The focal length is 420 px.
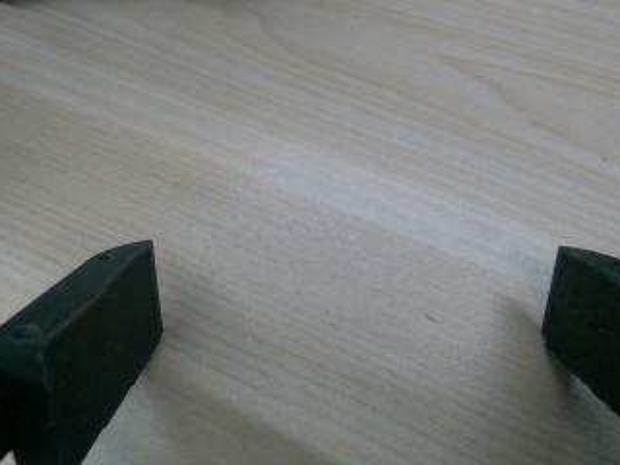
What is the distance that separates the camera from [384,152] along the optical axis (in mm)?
123

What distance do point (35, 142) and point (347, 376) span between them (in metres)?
0.113

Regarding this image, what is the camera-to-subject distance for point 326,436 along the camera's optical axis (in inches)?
3.48

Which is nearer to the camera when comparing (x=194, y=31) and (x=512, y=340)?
(x=512, y=340)

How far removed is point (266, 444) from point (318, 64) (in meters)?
0.114

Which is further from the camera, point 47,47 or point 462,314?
point 47,47

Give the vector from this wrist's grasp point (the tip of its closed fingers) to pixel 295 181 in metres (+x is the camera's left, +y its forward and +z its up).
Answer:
(0.013, 0.006, 0.021)

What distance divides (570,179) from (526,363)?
5.6 cm

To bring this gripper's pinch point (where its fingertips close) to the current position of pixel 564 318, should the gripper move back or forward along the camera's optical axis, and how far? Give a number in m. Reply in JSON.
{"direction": "back", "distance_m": 0.034}

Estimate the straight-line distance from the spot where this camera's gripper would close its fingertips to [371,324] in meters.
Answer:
0.021

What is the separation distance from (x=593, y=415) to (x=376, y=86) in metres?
0.106

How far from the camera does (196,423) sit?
90 millimetres

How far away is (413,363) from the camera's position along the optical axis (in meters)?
0.095

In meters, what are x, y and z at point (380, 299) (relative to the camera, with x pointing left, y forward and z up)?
(-0.017, 0.102, -0.016)

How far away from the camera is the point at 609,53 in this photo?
0.143 m

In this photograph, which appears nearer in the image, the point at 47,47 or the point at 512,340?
the point at 512,340

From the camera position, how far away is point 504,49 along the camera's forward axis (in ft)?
0.470

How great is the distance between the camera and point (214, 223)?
112 mm

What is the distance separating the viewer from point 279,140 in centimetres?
12.5

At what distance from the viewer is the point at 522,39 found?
0.146 metres

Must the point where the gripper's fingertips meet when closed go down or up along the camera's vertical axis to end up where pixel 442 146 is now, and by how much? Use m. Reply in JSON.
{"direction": "up", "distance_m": 0.032}

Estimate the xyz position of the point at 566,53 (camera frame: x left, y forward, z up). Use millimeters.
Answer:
(-88, 142, 61)

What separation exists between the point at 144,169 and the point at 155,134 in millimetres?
13

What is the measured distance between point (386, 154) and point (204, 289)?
64 millimetres

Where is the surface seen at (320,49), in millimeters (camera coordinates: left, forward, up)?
(-4, 144, 63)
